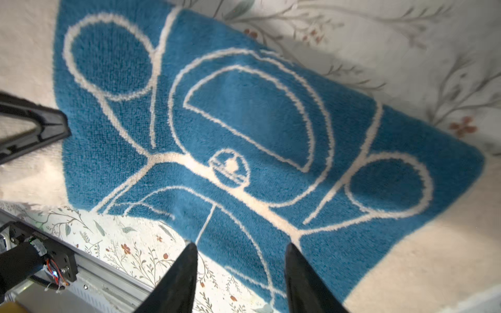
**Starting from the current fingertip position, how should the arm move in the gripper frame to reach the blue towel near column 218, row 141? Answer in a sentence.**
From the current fingertip position, the blue towel is reached by moving 1.7 centimeters to the left, 3.3 centimeters up and 6.4 centimeters forward.

